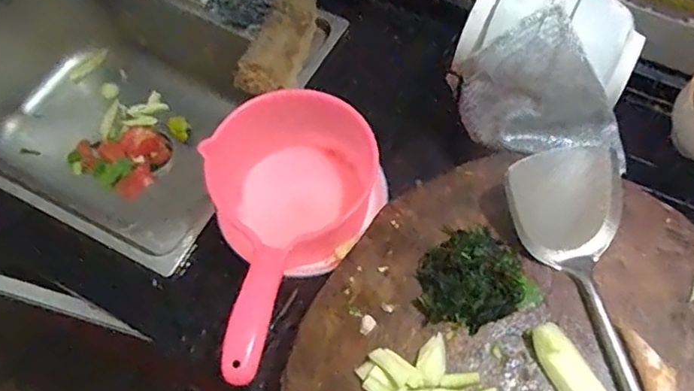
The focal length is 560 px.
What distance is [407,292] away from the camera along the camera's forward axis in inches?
20.48

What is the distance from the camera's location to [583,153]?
0.520m

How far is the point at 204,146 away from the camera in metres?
0.566

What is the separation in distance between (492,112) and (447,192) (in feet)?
0.340

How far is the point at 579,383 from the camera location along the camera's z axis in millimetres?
459

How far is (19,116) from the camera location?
954 millimetres

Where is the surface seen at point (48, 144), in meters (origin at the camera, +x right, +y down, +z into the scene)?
(-0.560, -0.093, 1.097)

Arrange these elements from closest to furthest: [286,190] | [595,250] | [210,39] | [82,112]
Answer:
[595,250], [286,190], [210,39], [82,112]

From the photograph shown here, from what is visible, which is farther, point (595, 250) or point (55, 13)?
point (55, 13)

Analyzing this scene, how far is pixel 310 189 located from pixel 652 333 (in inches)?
16.12

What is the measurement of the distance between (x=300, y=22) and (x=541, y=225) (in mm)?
424

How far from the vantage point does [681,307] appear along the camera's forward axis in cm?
49.9

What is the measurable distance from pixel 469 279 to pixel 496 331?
0.060 m

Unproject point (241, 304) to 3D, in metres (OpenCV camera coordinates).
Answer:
(-0.088, 0.093, 0.475)

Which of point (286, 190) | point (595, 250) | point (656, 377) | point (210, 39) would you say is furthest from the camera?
point (210, 39)

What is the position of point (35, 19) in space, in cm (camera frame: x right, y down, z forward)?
(-51.0, -28.7, 97.3)

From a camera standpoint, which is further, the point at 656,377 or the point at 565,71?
the point at 565,71

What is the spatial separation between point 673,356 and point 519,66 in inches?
12.08

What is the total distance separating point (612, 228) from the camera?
1.709 ft

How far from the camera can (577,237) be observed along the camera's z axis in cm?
52.0

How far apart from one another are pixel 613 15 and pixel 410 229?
0.287m

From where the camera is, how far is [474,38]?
0.574 metres

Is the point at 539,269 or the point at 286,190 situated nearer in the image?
the point at 539,269
